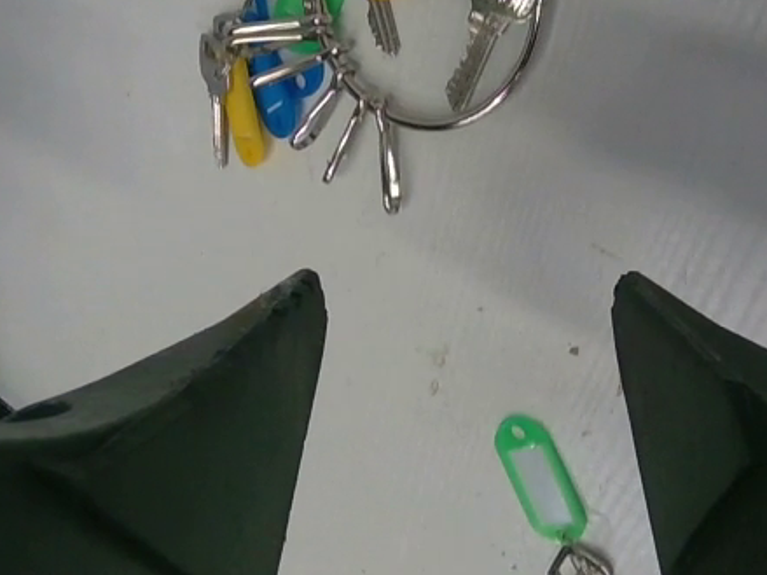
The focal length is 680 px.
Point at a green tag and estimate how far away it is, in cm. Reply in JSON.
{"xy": [526, 450], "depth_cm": 23.8}
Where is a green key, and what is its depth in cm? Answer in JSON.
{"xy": [289, 4], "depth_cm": 23.3}
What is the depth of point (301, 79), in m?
0.246
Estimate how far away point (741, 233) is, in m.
0.187
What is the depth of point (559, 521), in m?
0.239
